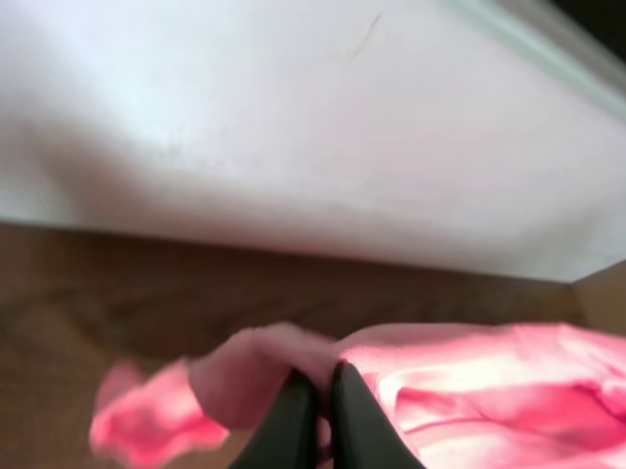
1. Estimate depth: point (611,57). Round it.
Roughly 36 centimetres
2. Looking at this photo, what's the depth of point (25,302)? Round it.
Roughly 38 centimetres
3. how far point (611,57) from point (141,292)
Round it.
Roughly 49 centimetres
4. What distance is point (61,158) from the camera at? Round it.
Roughly 35 centimetres
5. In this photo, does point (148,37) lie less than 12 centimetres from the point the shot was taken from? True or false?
False
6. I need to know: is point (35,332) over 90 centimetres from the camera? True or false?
False
